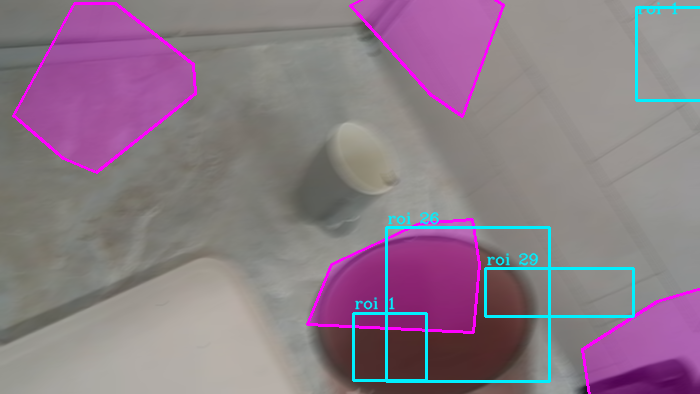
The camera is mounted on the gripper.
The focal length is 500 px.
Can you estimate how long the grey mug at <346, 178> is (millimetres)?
121 millimetres

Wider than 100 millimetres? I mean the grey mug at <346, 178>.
no

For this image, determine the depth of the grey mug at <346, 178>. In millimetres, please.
491 millimetres

